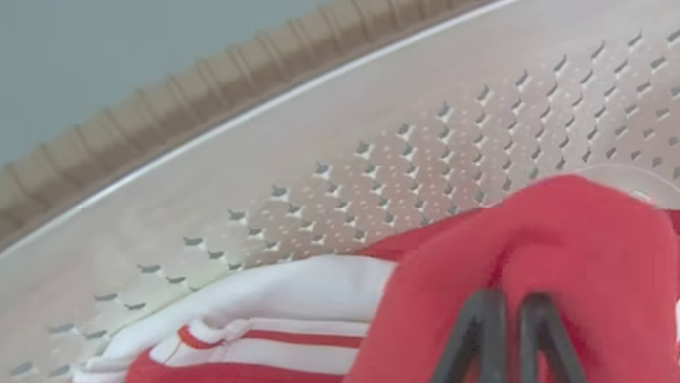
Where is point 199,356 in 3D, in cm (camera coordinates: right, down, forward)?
(-4.1, 4.9, 20.1)

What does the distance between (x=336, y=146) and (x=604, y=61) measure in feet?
0.32

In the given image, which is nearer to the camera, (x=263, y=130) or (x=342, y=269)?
(x=263, y=130)

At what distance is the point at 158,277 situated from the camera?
0.20 meters

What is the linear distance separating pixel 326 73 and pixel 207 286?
80 mm

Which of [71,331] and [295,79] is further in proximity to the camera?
[71,331]

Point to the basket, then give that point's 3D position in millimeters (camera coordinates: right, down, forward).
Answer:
(317, 36), at (-4, -34, 155)

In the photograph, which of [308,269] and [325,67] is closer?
[325,67]

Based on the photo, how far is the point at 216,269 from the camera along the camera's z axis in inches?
8.19

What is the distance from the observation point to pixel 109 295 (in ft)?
0.61

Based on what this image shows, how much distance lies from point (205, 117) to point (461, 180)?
11.0 cm

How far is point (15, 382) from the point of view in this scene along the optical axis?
0.18 m

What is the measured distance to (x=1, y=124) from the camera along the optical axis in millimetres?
305

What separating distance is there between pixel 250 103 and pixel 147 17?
171 mm

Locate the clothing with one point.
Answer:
(583, 248)

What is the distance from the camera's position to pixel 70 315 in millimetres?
182

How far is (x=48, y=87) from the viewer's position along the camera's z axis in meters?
0.31

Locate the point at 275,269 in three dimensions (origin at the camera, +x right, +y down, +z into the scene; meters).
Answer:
(-0.019, 0.024, 0.207)

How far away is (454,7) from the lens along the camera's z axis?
0.16 metres
